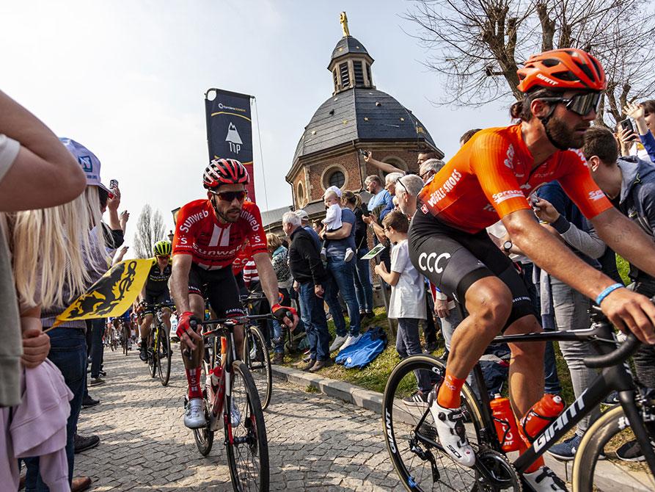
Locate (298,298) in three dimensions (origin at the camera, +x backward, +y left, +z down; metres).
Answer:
(-9.62, 0.58, 1.04)

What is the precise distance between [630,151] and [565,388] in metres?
2.44

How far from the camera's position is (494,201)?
2.23 metres

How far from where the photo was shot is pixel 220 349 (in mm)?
4524

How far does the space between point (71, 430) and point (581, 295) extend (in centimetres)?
336

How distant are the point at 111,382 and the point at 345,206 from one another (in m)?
5.62

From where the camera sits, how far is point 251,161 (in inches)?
513

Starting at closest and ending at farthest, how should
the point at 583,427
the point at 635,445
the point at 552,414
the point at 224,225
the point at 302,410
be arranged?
the point at 635,445
the point at 552,414
the point at 583,427
the point at 224,225
the point at 302,410

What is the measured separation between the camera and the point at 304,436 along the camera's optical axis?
454 centimetres

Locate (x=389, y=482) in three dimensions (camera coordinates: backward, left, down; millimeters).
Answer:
(-3325, -427, 1616)

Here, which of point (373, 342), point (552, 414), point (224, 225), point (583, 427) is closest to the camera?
point (552, 414)

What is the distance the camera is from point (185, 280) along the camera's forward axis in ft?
13.4

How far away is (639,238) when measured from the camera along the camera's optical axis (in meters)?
2.32

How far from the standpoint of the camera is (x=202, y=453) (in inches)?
166

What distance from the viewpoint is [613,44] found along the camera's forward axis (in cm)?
1259

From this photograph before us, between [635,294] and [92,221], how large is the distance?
225cm

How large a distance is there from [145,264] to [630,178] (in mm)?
3066

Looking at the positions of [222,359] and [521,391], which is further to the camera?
[222,359]

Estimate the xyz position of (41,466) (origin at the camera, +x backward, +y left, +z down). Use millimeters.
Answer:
(-2047, 1200, 925)

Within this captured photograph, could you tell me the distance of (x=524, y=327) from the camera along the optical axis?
2.54 metres

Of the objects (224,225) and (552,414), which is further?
(224,225)

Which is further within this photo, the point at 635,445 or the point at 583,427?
the point at 583,427

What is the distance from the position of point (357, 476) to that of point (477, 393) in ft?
4.21
